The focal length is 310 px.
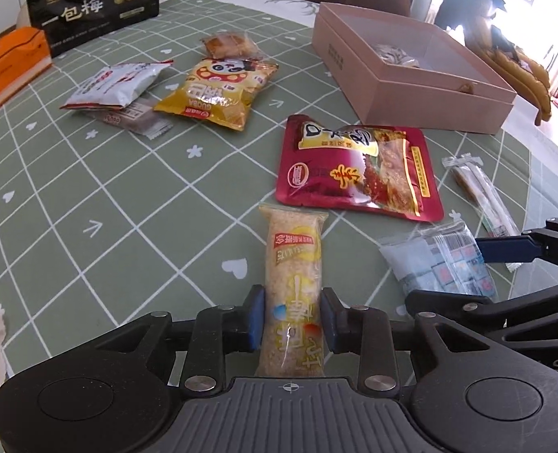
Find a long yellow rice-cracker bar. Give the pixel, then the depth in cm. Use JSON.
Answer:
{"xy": [293, 253], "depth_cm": 14.5}

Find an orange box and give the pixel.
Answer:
[3, 66]

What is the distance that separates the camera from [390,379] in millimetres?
61

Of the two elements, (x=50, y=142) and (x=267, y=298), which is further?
(x=50, y=142)

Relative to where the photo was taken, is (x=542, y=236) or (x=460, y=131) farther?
(x=460, y=131)

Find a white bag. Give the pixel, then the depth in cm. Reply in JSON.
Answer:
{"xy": [113, 87], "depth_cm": 24.2}

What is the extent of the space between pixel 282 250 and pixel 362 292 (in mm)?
64

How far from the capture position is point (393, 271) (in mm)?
187

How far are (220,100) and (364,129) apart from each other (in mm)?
124

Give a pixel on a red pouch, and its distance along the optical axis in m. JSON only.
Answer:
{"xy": [353, 164], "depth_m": 0.216}

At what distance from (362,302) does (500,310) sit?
0.281ft

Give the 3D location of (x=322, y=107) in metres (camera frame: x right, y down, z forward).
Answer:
(0.042, -0.116, 0.281)

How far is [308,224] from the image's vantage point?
0.508 feet

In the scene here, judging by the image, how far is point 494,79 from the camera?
10.89 inches

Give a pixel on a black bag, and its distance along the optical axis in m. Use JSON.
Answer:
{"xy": [93, 8], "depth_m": 0.342}

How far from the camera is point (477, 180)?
234 mm

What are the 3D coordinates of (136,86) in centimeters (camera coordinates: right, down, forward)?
(-14.0, -13.5, 25.0)

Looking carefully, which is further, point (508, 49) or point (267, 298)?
point (508, 49)

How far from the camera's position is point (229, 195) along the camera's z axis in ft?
0.69

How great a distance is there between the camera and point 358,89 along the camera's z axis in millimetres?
266

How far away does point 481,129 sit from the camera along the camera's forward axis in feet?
0.95

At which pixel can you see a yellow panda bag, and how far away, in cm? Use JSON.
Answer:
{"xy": [215, 94], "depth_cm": 24.0}

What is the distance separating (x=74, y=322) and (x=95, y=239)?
0.06 meters
